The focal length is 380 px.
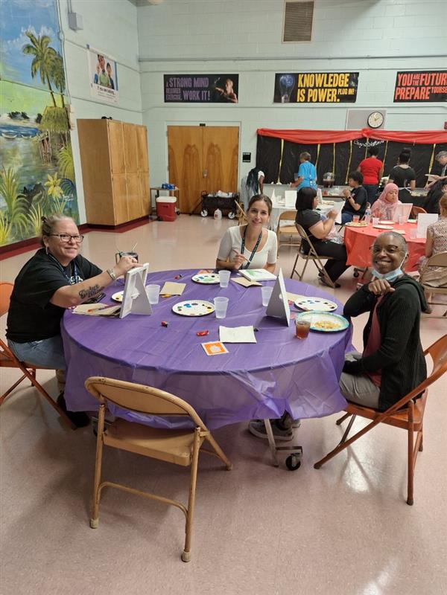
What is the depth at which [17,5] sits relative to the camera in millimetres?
5836

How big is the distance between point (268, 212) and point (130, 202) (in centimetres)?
660

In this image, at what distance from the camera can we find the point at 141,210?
9.49 metres

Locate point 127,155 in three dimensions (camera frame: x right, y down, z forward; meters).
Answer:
(-2.17, -3.19, 8.55)

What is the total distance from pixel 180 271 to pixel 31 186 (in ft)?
16.5

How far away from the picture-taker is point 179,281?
263cm

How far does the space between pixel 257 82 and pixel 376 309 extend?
9115 millimetres

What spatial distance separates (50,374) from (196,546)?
6.06 ft

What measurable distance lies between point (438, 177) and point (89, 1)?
304 inches

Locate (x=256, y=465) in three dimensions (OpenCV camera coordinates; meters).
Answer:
(0.19, 0.94, 2.12)

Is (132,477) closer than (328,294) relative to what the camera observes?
Yes

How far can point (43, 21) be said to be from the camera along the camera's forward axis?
640 centimetres

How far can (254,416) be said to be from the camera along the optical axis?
1.66 m

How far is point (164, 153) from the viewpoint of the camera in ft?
34.2

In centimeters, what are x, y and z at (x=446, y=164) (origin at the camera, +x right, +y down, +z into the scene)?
(447, -266, 762)

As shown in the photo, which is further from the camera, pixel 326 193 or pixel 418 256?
pixel 326 193

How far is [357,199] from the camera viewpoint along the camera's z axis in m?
6.05

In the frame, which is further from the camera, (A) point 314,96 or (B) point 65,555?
(A) point 314,96

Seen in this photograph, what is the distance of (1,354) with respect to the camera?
2.41 m

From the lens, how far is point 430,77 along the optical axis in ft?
27.7

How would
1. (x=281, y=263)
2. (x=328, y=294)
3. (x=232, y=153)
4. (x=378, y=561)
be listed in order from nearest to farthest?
(x=378, y=561) < (x=328, y=294) < (x=281, y=263) < (x=232, y=153)

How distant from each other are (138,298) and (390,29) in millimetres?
9560

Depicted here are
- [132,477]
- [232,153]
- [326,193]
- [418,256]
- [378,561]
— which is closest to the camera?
[378,561]
